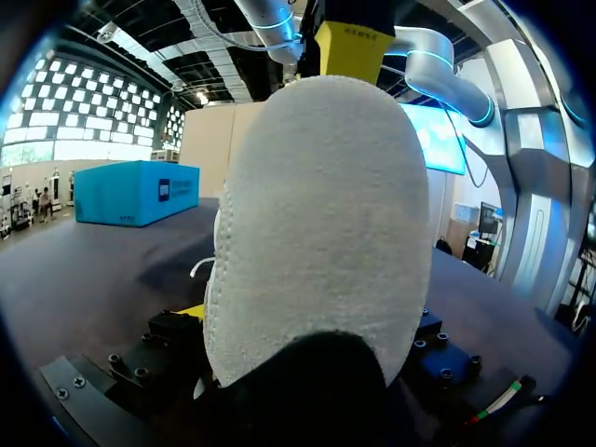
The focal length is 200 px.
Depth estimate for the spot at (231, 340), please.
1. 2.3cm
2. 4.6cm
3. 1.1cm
2
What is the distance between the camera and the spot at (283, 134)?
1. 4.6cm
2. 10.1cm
1
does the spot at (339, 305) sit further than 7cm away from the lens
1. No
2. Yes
1
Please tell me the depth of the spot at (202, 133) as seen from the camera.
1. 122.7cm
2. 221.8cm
2
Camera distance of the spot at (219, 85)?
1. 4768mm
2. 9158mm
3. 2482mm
1
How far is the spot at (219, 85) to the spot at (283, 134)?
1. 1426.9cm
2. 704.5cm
2
